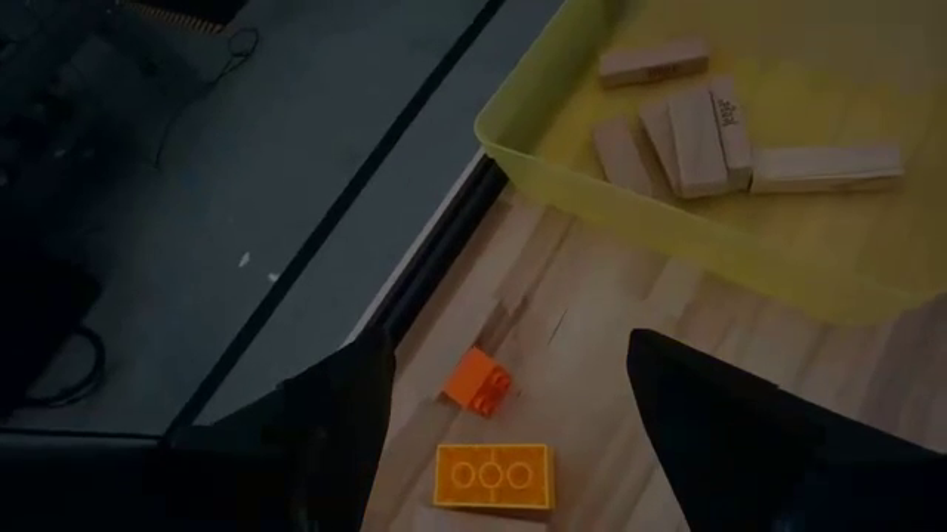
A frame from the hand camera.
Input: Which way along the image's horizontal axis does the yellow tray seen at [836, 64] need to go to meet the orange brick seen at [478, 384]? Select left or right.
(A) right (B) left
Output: (B)
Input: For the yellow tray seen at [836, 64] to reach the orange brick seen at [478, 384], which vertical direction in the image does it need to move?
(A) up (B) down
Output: (B)
